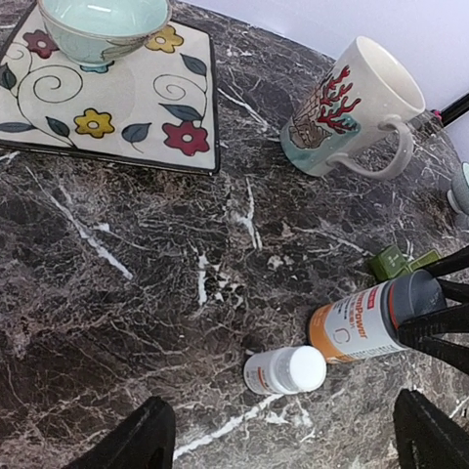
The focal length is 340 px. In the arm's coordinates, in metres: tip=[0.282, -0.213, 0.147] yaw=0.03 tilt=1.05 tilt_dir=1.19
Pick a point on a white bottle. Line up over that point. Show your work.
White bottle: pixel (291, 370)
Spot straight below the gripper: (167, 404)
Gap right in the image ≈ 0.058 m
Gap up in the image ≈ 0.024 m
Image right, in the arm's axes = (cos(yaw), sin(yaw)) = (cos(0.03), sin(0.03)) = (1.000, 0.030)
Image up, in the arm's axes = (-sin(yaw), cos(yaw)) = (-0.030, 1.000)
Move = gap right * image right + gap up * image up = 0.058 * (1.000, 0.030) + 0.024 * (-0.030, 1.000) = (0.057, 0.026) m
New position = tip + move = (0.282, -0.213) + (0.057, 0.026) = (0.339, -0.187) m
Distance to move = sqrt(0.057^2 + 0.026^2) = 0.063 m
Lined up to begin with (within 0.02 m)? 0.063 >= 0.02, so no
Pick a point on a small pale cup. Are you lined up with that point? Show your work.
Small pale cup: pixel (81, 34)
Spot straight below the gripper: (167, 404)
Gap right in the image ≈ -0.127 m
Gap up in the image ≈ 0.219 m
Image right, in the arm's axes = (cos(yaw), sin(yaw)) = (cos(0.03), sin(0.03)) = (1.000, 0.030)
Image up, in the arm's axes = (-sin(yaw), cos(yaw)) = (-0.030, 1.000)
Move = gap right * image right + gap up * image up = -0.127 * (1.000, 0.030) + 0.219 * (-0.030, 1.000) = (-0.134, 0.215) m
New position = tip + move = (0.282, -0.213) + (-0.134, 0.215) = (0.148, 0.002) m
Distance to move = sqrt((-0.134)^2 + 0.215^2) = 0.253 m
Lined up (within 0.02 m)? 0.253 >= 0.02, so no
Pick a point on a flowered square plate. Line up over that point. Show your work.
Flowered square plate: pixel (144, 109)
Spot straight below the gripper: (167, 404)
Gap right in the image ≈ -0.059 m
Gap up in the image ≈ 0.226 m
Image right, in the arm's axes = (cos(yaw), sin(yaw)) = (cos(0.03), sin(0.03)) = (1.000, 0.030)
Image up, in the arm's axes = (-sin(yaw), cos(yaw)) = (-0.030, 1.000)
Move = gap right * image right + gap up * image up = -0.059 * (1.000, 0.030) + 0.226 * (-0.030, 1.000) = (-0.066, 0.224) m
New position = tip + move = (0.282, -0.213) + (-0.066, 0.224) = (0.216, 0.011) m
Distance to move = sqrt((-0.066)^2 + 0.224^2) = 0.234 m
Lined up to begin with (within 0.02 m)? 0.234 >= 0.02, so no
